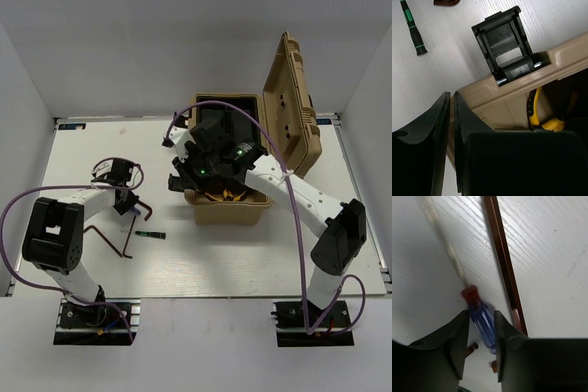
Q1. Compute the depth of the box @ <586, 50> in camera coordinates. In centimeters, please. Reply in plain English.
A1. The box @ <586, 50> appears at a camera distance of 17 cm.

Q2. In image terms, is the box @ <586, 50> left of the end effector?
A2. nope

